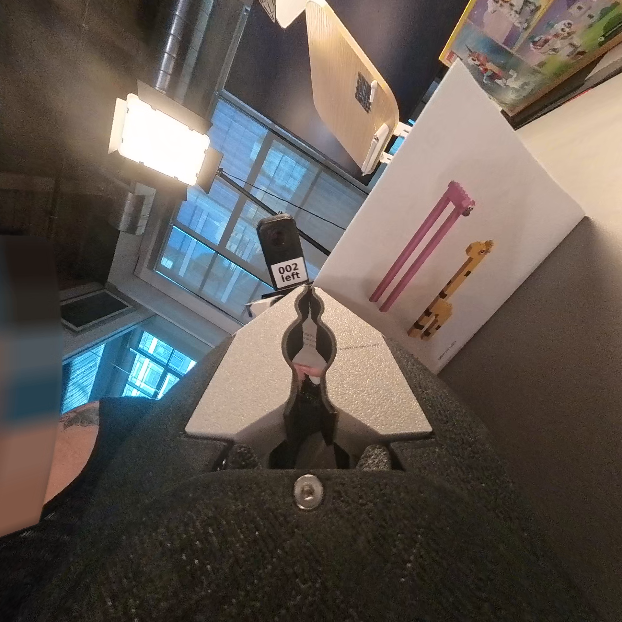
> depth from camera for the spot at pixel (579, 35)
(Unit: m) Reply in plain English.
Close to 0.25 m.
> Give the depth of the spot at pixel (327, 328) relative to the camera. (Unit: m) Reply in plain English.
About 0.10 m.
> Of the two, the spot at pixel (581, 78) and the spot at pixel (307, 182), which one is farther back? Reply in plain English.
The farther one is the spot at pixel (307, 182).
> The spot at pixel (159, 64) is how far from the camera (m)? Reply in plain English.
Depth: 2.02 m.
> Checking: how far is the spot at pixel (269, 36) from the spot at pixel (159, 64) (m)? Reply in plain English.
My estimate is 1.29 m.
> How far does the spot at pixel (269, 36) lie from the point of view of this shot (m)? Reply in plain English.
1.33 m or so.
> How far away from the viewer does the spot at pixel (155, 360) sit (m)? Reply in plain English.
3.80 m, roughly.
